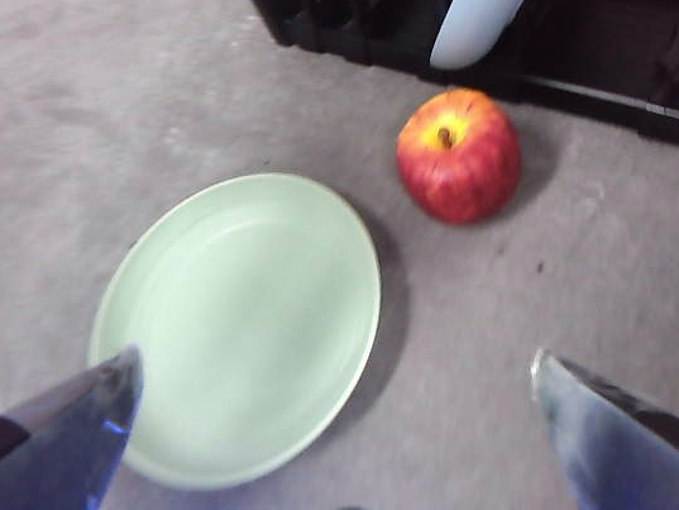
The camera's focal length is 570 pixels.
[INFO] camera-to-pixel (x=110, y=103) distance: 53.0 cm
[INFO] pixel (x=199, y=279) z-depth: 41.0 cm
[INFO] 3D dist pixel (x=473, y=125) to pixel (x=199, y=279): 21.9 cm
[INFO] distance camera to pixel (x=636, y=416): 10.0 cm
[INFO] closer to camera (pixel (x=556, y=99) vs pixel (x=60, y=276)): Pixel (x=556, y=99)
